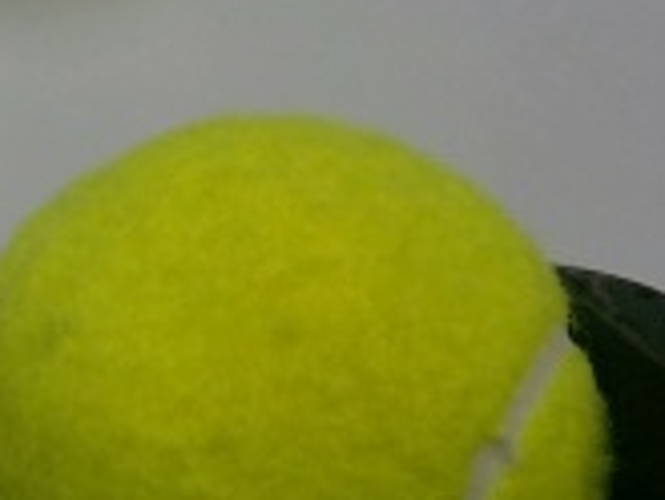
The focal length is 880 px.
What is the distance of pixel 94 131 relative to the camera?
0.227m

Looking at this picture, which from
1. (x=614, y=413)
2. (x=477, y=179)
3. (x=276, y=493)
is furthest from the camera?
(x=477, y=179)

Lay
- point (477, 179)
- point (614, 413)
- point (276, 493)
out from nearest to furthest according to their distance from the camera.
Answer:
point (276, 493) < point (614, 413) < point (477, 179)

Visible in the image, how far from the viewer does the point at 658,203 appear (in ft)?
0.823

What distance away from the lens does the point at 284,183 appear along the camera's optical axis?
0.254 ft

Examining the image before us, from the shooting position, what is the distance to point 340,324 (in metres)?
0.071

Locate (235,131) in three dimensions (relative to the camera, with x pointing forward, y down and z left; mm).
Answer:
(84, -11, 9)

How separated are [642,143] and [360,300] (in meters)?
0.209

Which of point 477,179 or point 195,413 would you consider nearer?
point 195,413

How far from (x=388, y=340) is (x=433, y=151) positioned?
7.04 inches

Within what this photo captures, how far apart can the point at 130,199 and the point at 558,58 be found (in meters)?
0.220

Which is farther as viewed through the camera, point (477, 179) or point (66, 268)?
point (477, 179)

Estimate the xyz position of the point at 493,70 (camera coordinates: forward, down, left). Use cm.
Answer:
(26.7, -5.2, -4.5)

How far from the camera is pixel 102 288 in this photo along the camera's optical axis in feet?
0.238

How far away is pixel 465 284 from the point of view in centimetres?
7.7

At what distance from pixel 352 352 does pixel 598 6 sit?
0.816ft

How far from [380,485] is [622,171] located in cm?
20.4

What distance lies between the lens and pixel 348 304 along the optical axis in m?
0.072

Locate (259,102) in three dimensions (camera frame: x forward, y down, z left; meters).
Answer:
(0.243, -0.040, 0.021)

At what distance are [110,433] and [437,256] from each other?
0.102 ft

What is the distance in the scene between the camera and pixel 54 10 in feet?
0.814

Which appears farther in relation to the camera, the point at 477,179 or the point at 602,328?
the point at 477,179

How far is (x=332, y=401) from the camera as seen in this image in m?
0.069
